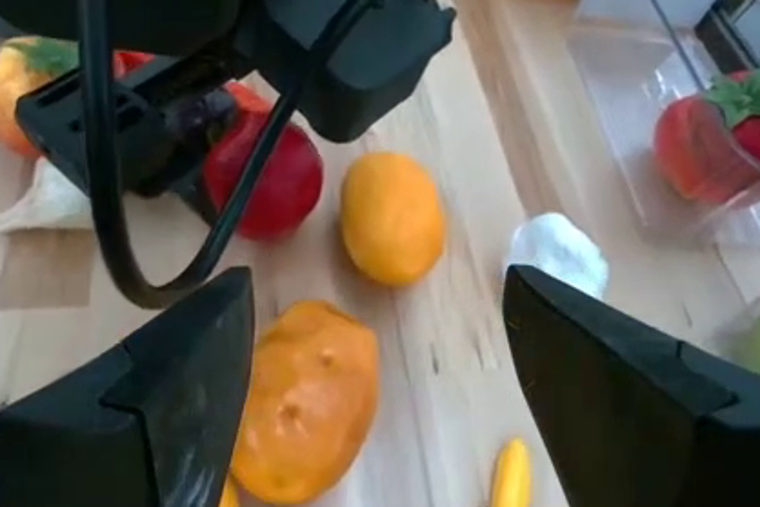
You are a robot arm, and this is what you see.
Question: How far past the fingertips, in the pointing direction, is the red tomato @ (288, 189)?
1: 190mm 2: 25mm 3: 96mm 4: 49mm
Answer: 1

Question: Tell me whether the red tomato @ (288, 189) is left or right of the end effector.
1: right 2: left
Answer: 2

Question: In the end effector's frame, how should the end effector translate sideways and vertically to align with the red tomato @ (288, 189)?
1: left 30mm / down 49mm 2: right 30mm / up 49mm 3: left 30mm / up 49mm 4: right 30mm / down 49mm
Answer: 1

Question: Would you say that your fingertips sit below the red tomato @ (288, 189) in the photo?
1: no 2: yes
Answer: 2

